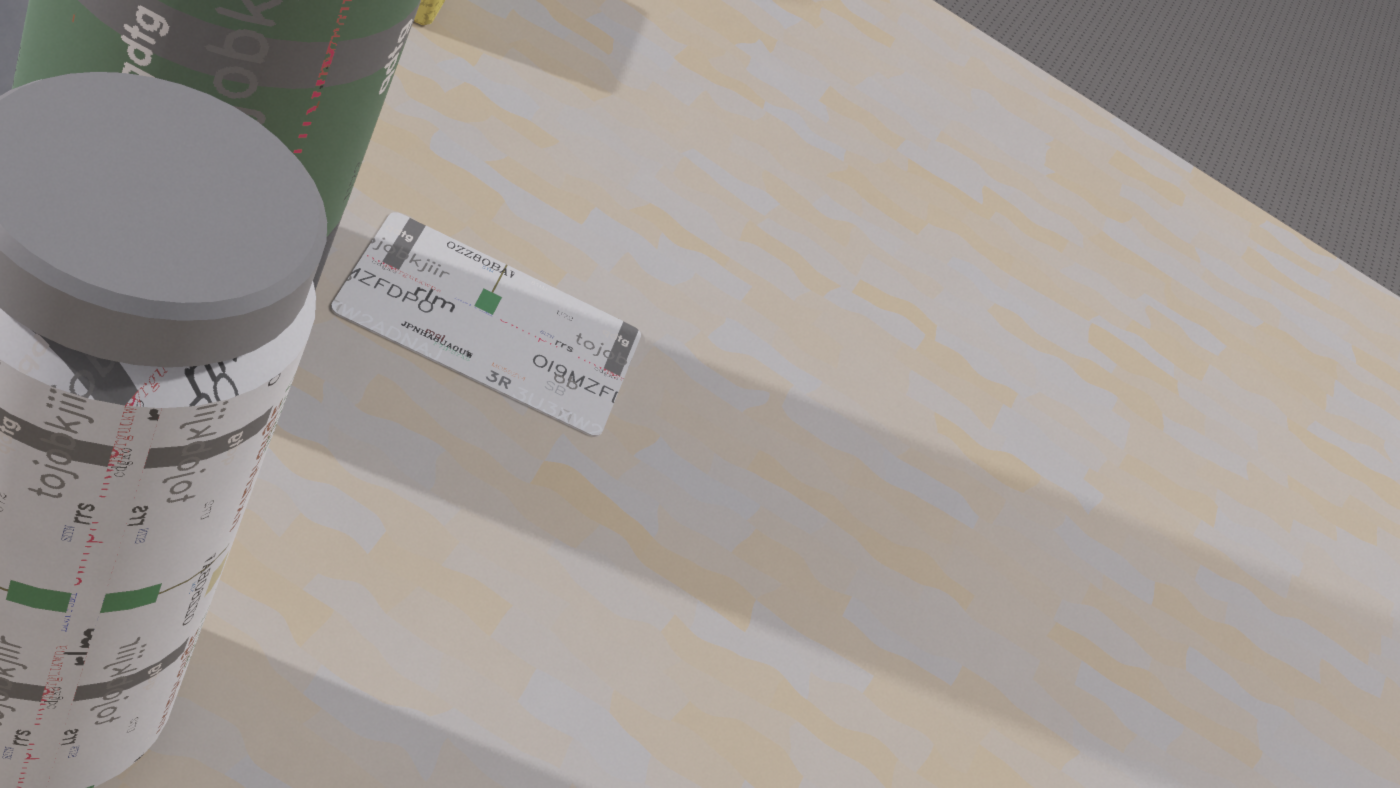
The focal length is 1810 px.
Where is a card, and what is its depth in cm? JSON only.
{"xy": [489, 323], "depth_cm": 53.9}
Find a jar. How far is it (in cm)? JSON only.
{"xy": [131, 395], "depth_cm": 29.5}
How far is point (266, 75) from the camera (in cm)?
41.0
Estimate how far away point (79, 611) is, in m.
0.331
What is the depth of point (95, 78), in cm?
31.5
